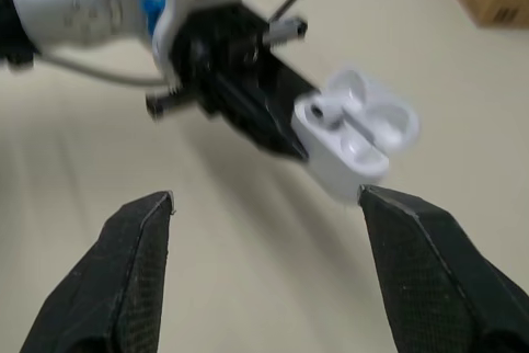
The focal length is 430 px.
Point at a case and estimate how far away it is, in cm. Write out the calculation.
Position in the image: (357, 131)
Opposite edges: (308, 170), (387, 91)
Size in pixels = √((387 − 308)² + (170 − 91)²) = 112 px
True size ≈ 5.5 cm
Distance = focal length × true size ÷ size in pixels = 430 × 5.5 ÷ 112 = 21.1 cm
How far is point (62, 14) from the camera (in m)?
0.28
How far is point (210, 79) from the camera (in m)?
0.24
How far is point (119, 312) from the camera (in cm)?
6.1
